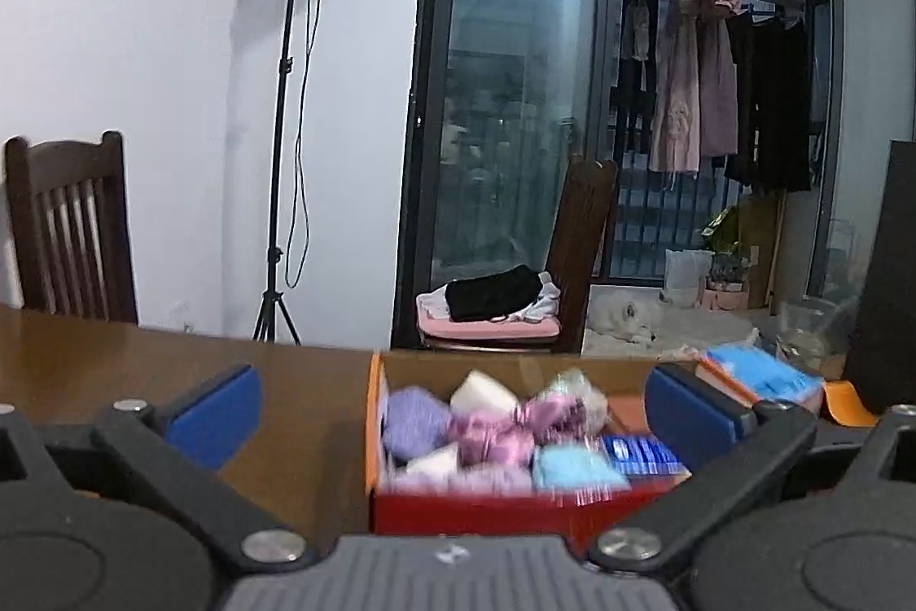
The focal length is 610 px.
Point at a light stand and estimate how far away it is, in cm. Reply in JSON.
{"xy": [280, 116], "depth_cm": 168.4}
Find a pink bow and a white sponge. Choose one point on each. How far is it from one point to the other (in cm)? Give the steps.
Pink bow: at (498, 428), depth ≈ 43.7 cm
White sponge: at (482, 393), depth ≈ 48.2 cm
Difference across the image ≈ 1.9 cm
Depth difference = 48.2 − 43.7 = 4.5 cm
Distance = √(difference across the image² + depth difference²) = √(1.9² + 4.5²) = 4.9 cm
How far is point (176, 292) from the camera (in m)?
1.51
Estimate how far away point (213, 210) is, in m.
1.79
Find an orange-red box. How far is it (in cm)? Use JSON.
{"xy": [458, 506], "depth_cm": 31.4}
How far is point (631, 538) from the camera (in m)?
0.06
